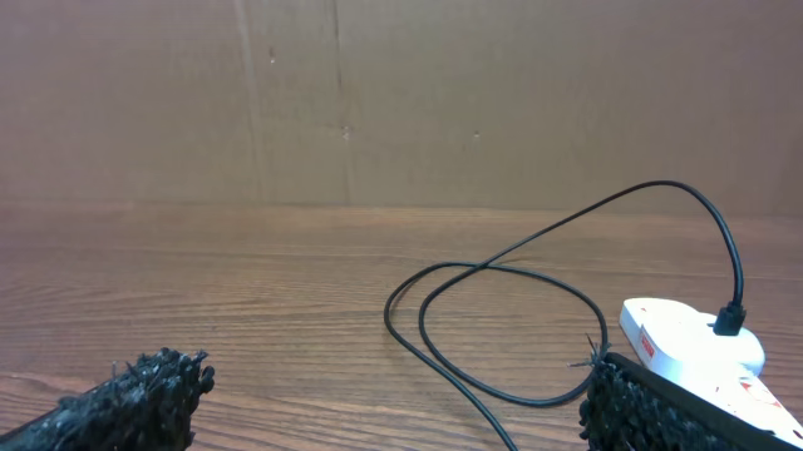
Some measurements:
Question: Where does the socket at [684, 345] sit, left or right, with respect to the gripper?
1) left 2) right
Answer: 2) right

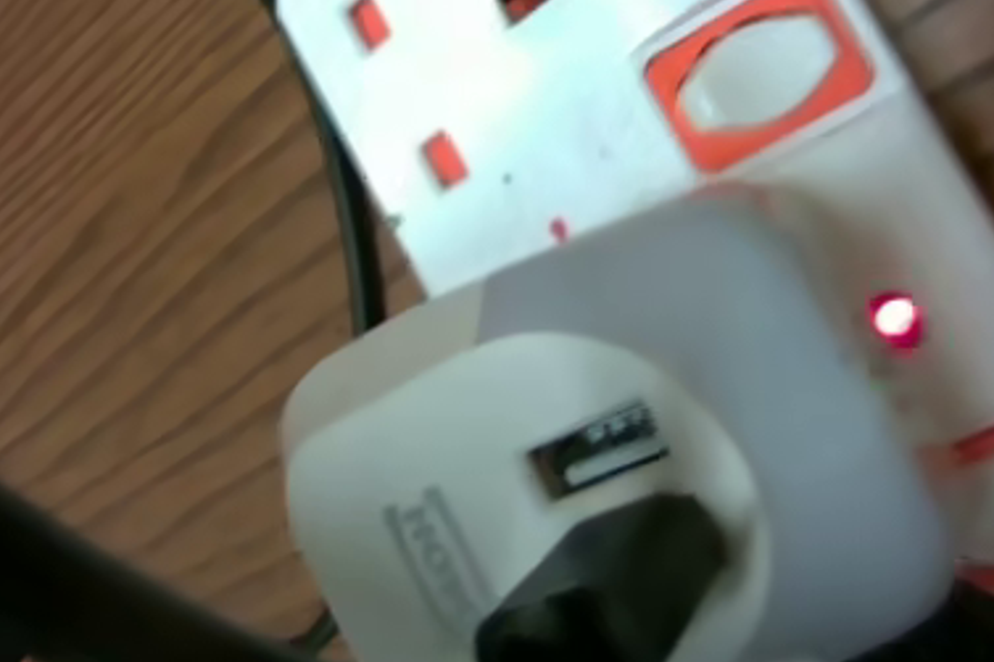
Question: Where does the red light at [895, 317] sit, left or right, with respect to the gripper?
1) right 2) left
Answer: 1) right

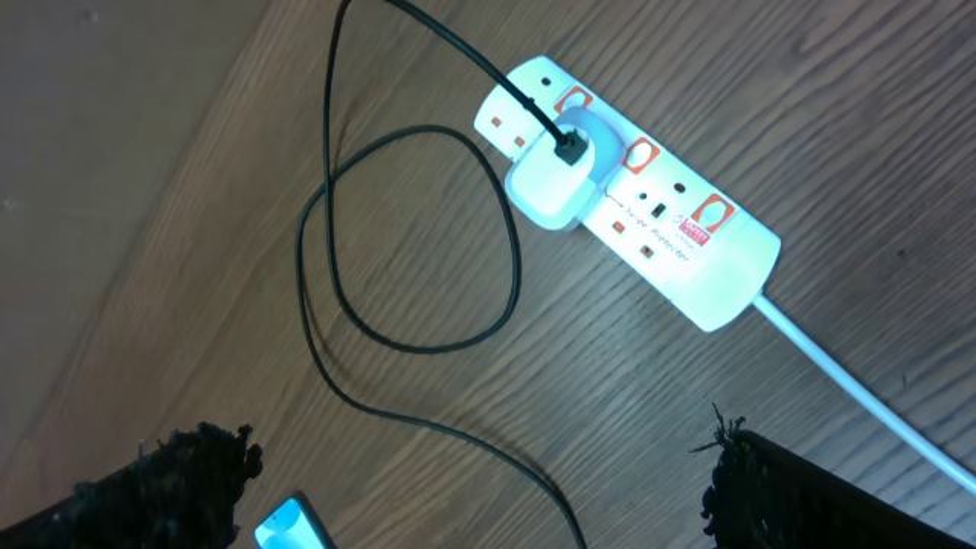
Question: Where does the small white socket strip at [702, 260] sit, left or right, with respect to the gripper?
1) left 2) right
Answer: 2) right

